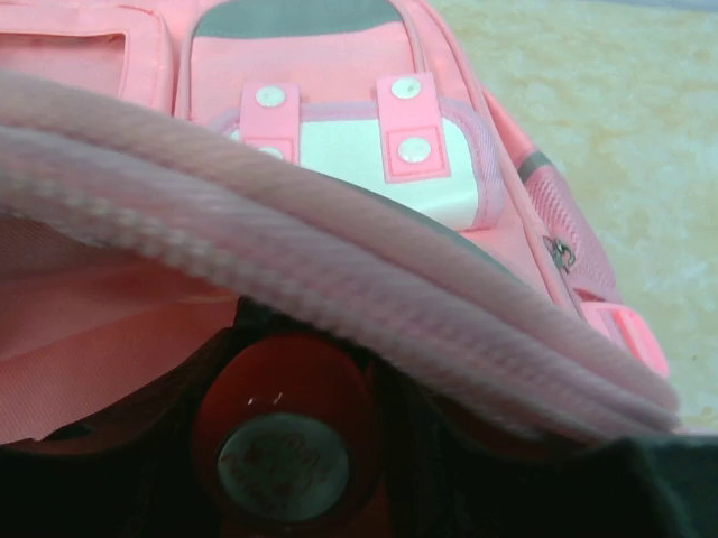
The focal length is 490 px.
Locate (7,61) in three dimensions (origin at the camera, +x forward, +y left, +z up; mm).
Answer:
(225, 174, 103)

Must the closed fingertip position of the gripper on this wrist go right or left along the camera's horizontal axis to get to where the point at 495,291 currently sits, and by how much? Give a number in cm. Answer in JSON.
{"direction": "right", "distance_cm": 3.7}

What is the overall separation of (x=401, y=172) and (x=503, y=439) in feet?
0.457

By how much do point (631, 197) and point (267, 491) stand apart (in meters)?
0.355

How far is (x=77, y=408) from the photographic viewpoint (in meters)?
0.161

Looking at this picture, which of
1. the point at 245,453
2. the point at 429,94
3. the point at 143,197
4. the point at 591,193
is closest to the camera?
the point at 143,197

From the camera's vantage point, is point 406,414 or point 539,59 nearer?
point 406,414

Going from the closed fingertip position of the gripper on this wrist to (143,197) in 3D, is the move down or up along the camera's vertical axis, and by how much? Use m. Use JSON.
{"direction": "up", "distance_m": 0.031}

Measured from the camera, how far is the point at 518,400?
7.6 cm

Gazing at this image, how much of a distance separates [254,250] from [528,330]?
0.043 m

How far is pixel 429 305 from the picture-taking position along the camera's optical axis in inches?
2.92

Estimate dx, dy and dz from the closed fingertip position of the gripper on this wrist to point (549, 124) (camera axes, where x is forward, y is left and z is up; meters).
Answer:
(0.256, -0.169, 0.138)

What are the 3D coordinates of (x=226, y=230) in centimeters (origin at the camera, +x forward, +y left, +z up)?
(6.7, 1.9, 0.5)

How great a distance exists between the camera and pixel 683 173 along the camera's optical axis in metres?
0.379

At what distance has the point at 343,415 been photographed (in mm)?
94

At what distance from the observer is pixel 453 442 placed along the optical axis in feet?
0.230

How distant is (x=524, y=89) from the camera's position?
430mm

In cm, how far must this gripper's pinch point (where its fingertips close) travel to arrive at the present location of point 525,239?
10.0

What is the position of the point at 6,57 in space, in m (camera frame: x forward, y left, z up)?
(0.226, 0.176, 0.105)

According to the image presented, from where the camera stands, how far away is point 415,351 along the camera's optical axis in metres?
0.075

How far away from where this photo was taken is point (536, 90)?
430 millimetres

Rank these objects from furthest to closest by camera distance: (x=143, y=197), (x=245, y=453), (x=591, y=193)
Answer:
1. (x=591, y=193)
2. (x=245, y=453)
3. (x=143, y=197)

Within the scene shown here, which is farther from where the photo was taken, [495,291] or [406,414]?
[406,414]

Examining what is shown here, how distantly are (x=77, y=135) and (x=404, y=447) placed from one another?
3.23 inches

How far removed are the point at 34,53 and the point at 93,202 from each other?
0.230 m
